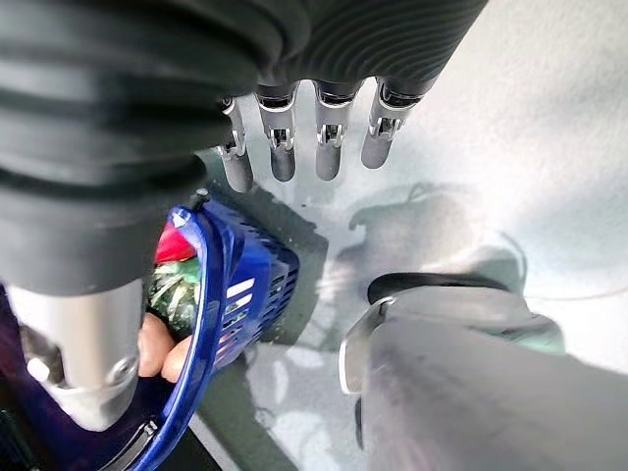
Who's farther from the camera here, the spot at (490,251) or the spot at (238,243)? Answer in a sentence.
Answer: Of the two, the spot at (490,251) and the spot at (238,243), the farther is the spot at (490,251).
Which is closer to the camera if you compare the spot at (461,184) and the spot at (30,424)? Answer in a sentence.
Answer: Comparing the spot at (461,184) with the spot at (30,424), the nearer to the camera is the spot at (30,424).
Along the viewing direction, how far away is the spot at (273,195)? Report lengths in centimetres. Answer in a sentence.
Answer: In camera coordinates, the spot at (273,195) has a depth of 65.6 cm.
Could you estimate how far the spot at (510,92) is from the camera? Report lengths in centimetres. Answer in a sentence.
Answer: The spot at (510,92) sits 52.2 cm from the camera.
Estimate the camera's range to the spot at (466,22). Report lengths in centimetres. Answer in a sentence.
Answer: The camera is separated from the spot at (466,22) by 7.2 cm.
